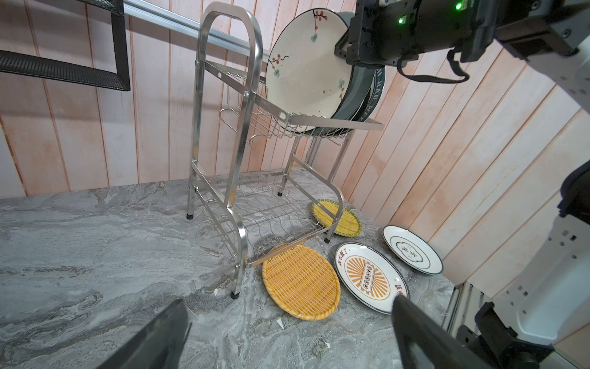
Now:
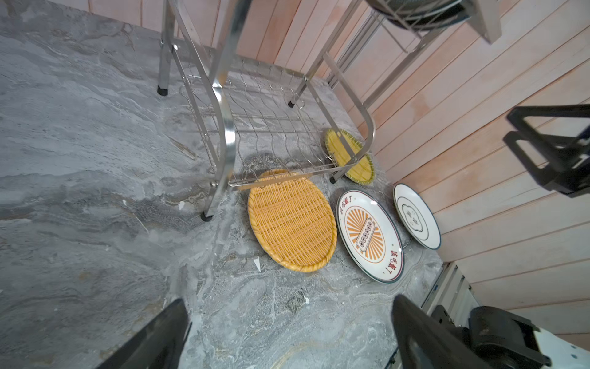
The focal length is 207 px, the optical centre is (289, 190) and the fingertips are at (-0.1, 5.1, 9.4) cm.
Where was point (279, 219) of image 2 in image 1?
[289, 283]
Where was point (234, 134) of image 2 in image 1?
[244, 230]
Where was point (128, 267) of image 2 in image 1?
[188, 345]
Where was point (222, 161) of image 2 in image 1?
[240, 249]
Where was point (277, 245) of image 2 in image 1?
[292, 303]
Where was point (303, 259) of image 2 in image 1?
[315, 309]
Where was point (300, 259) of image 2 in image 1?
[313, 310]
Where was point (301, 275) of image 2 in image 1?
[318, 324]
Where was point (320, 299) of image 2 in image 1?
[340, 342]
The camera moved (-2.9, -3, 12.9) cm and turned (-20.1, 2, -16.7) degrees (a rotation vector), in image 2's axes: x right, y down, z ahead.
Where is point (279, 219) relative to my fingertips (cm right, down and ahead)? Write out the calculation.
Same point in image 1: (289, 283)
Lens distortion: small, but non-square pixels can throw off triangulation
Estimated depth ≈ 34.8 cm
Right of the camera ≈ -1.6 cm
Down from the camera ≈ 4.6 cm
Offset = (right, down, depth) - fingertips = (-1.6, 4.6, 34.8) - (-0.1, 5.1, 9.4) = (-1.5, -0.5, 25.4) cm
Would closing now pinch that exact spot? no
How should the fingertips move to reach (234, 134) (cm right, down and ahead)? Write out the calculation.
Same point in image 1: (244, 230)
Lens distortion: small
Without the rotation = (244, 230) rotated by (20.1, -2, 16.7) degrees = (237, 142)
Disparity in y = 142 - 134 = 8 px, too small to triangulate
Estimated depth ≈ 20.6 cm
Right of the camera ≈ -5.4 cm
Down from the camera ≈ -5.2 cm
Offset = (right, down, depth) - fingertips = (-5.4, -5.2, 20.6) - (-0.1, 5.1, 9.4) = (-5.3, -10.3, 11.2) cm
Would closing now pinch that exact spot? no
